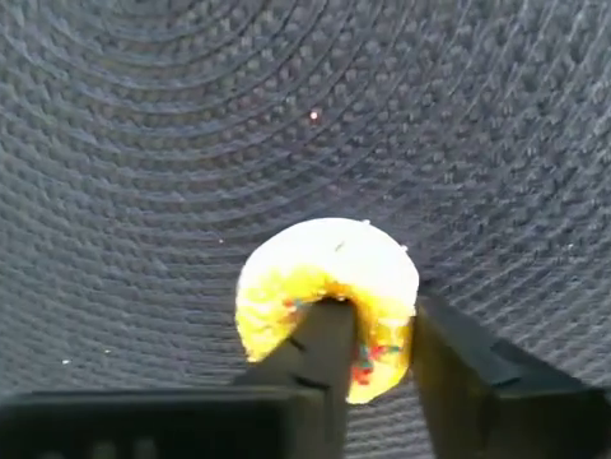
**Is the woven mat at pixel 504,128 less than 200 mm away from where the picture was taken?**
yes

**Is the yellow donut at pixel 326,276 less than 200 mm away from where the picture was taken?**
yes

**Is the surface at 344,171 less than 200 mm away from where the picture was taken?**
yes

